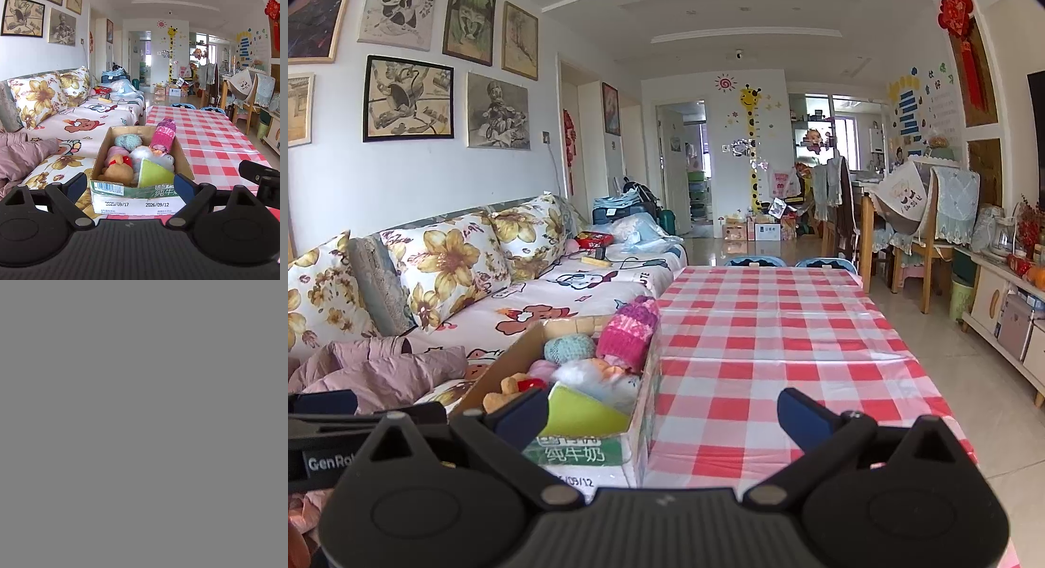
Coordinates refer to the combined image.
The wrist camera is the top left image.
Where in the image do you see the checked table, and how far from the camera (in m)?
[211, 137], 0.705 m

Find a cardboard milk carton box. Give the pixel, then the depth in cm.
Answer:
(135,200), 29.4 cm

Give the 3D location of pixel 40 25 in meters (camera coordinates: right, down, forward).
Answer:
(-0.922, -1.085, 0.991)

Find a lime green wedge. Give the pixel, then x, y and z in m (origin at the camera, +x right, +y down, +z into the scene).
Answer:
(155, 174), at (0.034, 0.075, 0.341)

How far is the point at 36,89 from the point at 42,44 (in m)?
0.665

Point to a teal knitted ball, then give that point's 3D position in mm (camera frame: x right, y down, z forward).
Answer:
(128, 140), at (-34, 1, 473)

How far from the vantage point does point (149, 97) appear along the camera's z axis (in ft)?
13.098

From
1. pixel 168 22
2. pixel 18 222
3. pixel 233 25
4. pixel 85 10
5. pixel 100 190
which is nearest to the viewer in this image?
pixel 18 222

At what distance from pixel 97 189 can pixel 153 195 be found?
104 millimetres

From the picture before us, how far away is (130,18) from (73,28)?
2.762 metres

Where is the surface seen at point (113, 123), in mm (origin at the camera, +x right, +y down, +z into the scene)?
(-173, -111, 1040)

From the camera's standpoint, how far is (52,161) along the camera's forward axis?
1.604ft

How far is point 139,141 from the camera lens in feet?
1.588

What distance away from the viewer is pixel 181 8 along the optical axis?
99.97 inches

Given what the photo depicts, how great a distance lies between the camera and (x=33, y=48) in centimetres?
102.3

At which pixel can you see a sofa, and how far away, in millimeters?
[88, 127], 1023 millimeters

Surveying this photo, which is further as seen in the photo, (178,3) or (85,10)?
(178,3)

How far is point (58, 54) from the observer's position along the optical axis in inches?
55.79

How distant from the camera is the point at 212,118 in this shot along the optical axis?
983 mm

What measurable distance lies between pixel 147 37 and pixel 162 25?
865 millimetres

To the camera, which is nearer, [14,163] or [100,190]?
[100,190]

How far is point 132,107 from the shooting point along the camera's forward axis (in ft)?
4.817

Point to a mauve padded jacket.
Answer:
(6, 159)
